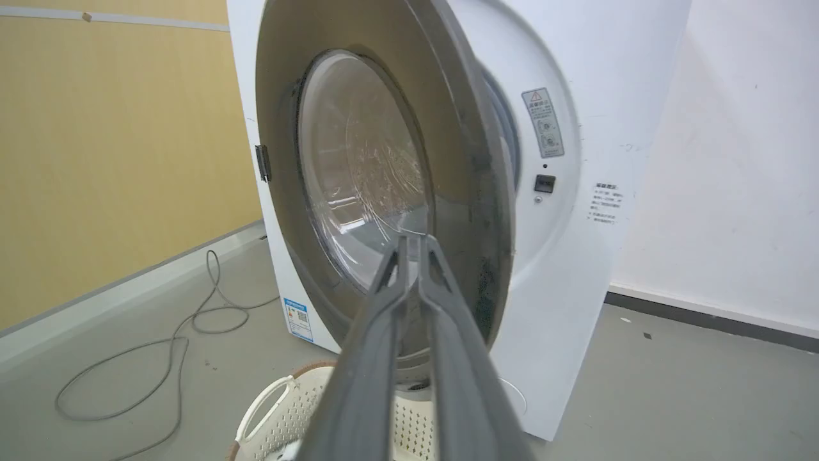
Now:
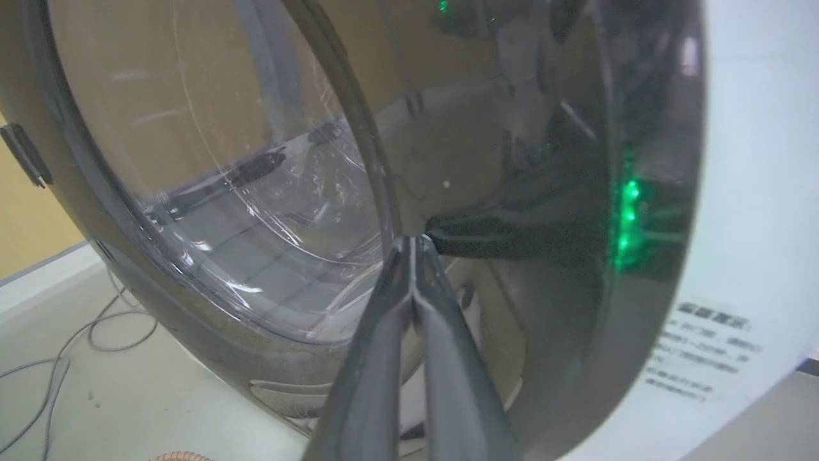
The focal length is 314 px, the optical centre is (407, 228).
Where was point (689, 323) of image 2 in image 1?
[601, 190]
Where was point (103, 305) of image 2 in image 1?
[200, 303]
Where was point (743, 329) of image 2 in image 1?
[616, 189]
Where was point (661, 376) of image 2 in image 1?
[598, 215]
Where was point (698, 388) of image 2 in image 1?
[610, 218]
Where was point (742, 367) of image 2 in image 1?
[620, 204]
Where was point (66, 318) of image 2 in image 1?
[169, 312]
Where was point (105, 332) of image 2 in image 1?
[205, 321]
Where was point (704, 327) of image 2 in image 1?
[605, 191]
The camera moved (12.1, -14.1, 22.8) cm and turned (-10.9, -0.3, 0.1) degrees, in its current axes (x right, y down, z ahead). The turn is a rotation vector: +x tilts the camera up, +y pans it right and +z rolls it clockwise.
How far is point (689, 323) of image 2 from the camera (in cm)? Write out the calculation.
Match in image 1: (601, 190)
Lens distortion: too large to triangulate
Estimated depth: about 10.5 cm
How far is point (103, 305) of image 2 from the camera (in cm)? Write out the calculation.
Match in image 1: (200, 303)
Lens distortion: too large to triangulate
Estimated depth: about 73.2 cm
